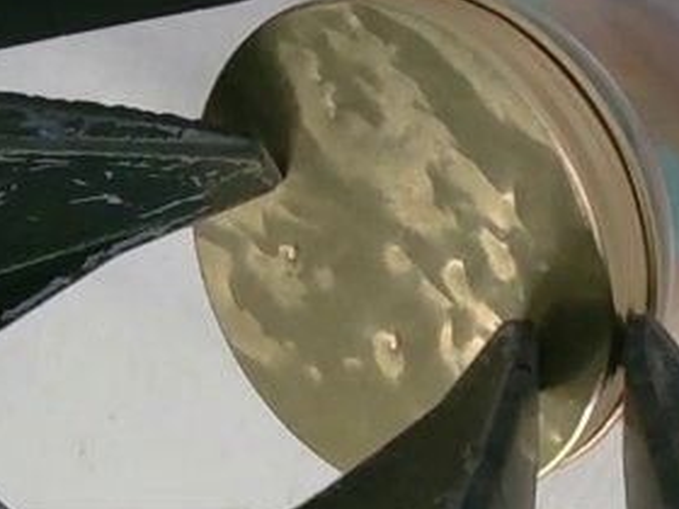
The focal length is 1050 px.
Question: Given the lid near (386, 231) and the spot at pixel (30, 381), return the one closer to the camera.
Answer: lid near (386, 231)

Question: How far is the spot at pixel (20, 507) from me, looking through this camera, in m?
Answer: 0.377

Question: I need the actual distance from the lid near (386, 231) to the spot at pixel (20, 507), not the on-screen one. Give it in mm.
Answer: 255

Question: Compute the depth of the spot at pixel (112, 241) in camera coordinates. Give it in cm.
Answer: 17.4

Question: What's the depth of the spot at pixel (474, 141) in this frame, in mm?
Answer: 148

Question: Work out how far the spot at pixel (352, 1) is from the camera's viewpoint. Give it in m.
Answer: 0.158

